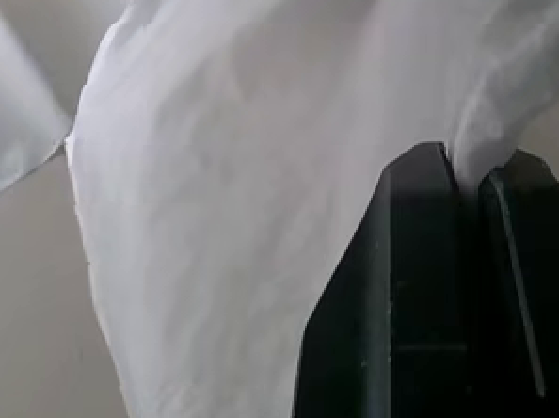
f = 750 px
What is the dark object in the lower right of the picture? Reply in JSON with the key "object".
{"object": "black gripper jaws"}
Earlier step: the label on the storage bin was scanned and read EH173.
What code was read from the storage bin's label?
The label on the storage bin read EH173.
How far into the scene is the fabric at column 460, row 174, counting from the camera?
about 7.9 centimeters
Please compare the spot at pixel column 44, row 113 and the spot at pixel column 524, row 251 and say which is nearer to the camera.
the spot at pixel column 524, row 251
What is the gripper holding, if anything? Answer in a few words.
A piece of white fabric.
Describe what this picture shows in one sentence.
A close-up view of a black gripper pinching a piece of white fabric in front of a plain greyish surface.
